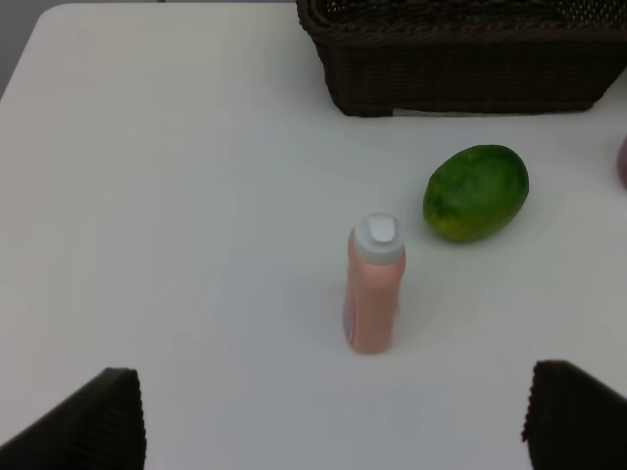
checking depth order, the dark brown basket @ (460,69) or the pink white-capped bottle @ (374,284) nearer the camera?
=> pink white-capped bottle
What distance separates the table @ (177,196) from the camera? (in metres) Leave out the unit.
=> 0.485
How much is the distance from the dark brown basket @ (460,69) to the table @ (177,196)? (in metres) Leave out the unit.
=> 0.253
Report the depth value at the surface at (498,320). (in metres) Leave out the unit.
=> 0.415
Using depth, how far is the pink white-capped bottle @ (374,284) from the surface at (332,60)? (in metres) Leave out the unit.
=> 0.233
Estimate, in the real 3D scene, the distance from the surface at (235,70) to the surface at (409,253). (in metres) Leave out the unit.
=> 0.267
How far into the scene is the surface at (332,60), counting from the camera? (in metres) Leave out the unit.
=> 0.489
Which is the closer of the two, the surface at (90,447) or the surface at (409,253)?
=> surface at (90,447)
